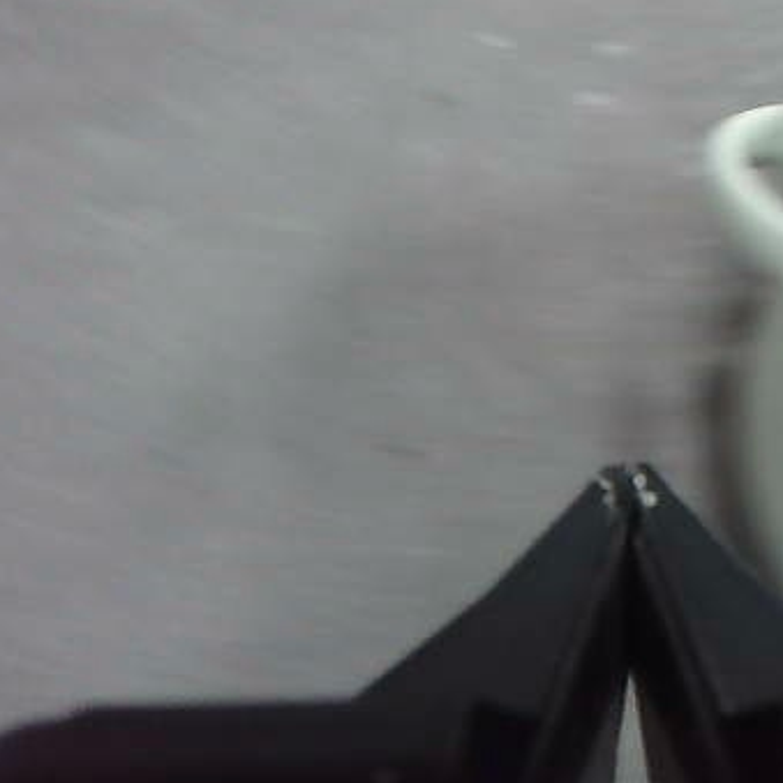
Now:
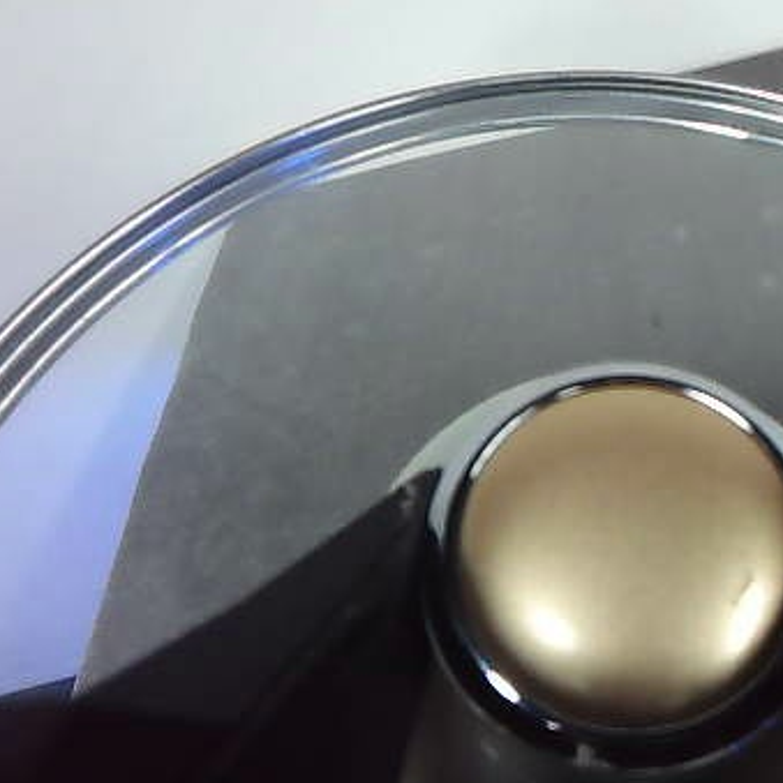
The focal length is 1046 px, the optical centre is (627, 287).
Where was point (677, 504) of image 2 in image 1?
moved
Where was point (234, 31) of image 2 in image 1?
out of view
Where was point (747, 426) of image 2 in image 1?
moved
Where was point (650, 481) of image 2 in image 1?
moved
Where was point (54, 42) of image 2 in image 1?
out of view
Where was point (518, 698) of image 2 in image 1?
moved
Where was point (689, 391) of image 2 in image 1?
moved
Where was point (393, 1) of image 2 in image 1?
out of view
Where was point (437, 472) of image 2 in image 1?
on the gripper
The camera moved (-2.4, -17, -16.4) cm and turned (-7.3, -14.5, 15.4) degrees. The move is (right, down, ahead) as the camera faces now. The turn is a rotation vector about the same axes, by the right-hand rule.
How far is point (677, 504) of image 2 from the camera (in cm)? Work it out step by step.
Match in image 1: it moved, so can't triangulate
Depth ≈ 10.6 cm
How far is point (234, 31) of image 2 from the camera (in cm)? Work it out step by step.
Match in image 1: out of view, so can't triangulate
Depth ≈ 77.5 cm
